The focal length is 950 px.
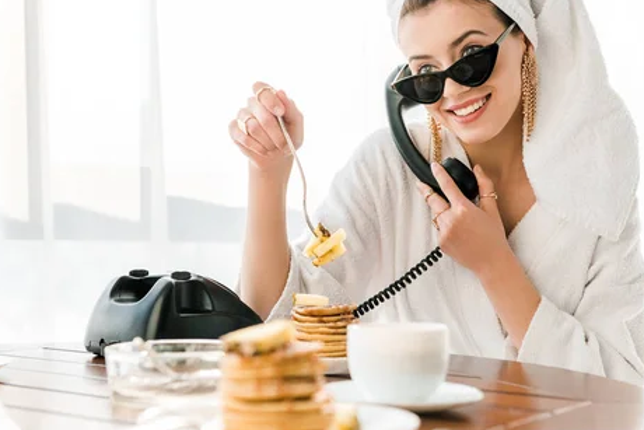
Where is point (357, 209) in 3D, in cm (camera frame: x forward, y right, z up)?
(203, 8, 1)

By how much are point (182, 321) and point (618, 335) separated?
0.85m

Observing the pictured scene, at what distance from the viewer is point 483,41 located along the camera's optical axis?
5.85 feet

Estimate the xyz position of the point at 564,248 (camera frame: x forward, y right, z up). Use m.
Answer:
(1.86, 0.48, -0.07)

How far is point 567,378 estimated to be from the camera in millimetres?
1129

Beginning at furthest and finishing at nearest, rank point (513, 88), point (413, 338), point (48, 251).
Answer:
1. point (48, 251)
2. point (513, 88)
3. point (413, 338)

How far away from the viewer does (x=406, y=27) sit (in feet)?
6.00

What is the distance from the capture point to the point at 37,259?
2.53 m

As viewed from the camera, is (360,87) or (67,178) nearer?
(67,178)

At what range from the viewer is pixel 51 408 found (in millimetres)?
920

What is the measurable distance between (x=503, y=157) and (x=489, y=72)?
31 centimetres

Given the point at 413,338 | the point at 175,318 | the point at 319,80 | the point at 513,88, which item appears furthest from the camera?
the point at 319,80

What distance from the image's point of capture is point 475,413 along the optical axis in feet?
2.91

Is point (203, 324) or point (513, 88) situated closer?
point (203, 324)

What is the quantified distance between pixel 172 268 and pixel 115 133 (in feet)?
1.41

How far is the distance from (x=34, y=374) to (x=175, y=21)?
5.68 ft

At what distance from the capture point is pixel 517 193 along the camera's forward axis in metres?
1.98

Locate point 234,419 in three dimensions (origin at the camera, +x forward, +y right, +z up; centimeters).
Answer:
(67, -6, -14)

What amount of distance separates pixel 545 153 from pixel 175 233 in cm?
127

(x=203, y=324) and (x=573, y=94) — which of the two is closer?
(x=203, y=324)

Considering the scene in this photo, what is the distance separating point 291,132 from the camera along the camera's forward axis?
1.66 meters

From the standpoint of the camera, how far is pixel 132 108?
2651 millimetres

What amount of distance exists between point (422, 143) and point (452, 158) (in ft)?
0.51
